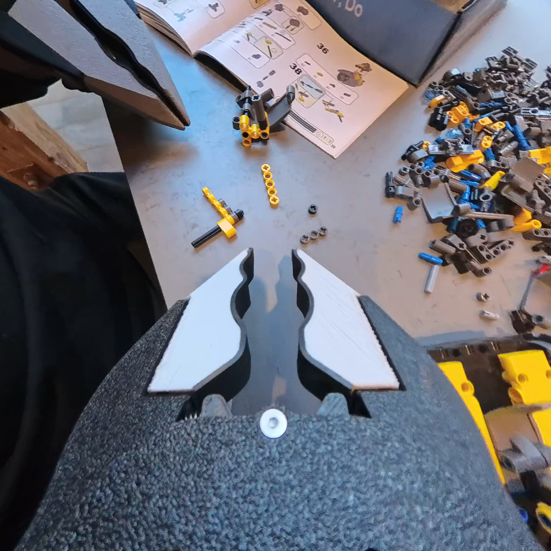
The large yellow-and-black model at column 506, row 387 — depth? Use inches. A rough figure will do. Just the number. 5
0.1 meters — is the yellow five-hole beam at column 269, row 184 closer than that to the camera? no
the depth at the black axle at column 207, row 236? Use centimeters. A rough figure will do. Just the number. 18
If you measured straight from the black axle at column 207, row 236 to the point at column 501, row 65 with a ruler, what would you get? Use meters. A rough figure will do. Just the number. 0.34
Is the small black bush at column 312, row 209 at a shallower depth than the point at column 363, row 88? yes
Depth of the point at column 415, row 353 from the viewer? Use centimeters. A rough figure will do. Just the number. 7
